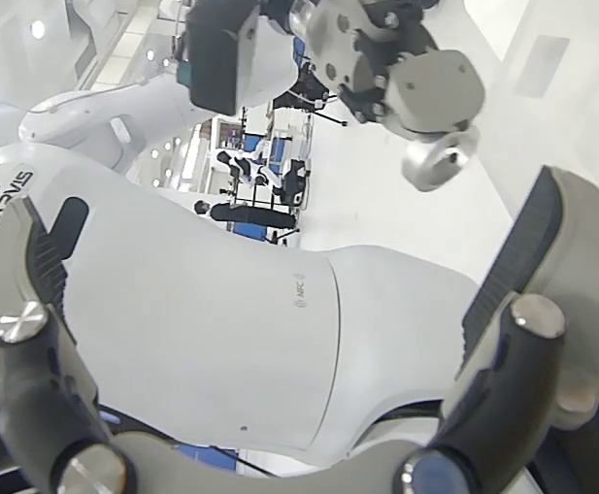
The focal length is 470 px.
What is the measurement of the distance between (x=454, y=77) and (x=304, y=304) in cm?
27.6

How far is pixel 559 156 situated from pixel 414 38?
0.281 metres

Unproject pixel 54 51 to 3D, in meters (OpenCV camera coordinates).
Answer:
(-2.637, -2.120, 4.609)

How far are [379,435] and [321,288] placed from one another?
14.6cm

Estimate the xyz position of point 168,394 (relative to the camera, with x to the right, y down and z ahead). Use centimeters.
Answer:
(-11.0, 12.9, 42.1)

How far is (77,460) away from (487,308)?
7.7 cm

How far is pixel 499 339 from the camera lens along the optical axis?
8.1cm

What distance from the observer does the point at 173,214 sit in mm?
486

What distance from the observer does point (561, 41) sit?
409mm

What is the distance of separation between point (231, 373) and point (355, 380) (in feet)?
0.383

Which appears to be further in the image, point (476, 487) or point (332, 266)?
point (332, 266)

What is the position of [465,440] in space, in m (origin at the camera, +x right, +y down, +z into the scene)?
(0.024, 0.027, 0.072)

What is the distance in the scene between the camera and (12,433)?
2.74 inches

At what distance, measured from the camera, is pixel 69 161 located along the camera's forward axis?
43.7cm

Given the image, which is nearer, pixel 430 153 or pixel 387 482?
pixel 387 482

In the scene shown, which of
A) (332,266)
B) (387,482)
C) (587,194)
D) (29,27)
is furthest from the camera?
(29,27)

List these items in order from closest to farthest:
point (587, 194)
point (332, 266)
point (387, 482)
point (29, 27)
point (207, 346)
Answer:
point (387, 482) < point (587, 194) < point (207, 346) < point (332, 266) < point (29, 27)

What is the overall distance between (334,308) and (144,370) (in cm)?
19.2

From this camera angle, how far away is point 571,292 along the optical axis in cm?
8.7

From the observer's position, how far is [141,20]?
546.3 centimetres

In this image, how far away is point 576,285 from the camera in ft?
0.285

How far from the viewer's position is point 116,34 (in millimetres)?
5359

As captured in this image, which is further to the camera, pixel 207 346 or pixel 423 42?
pixel 207 346
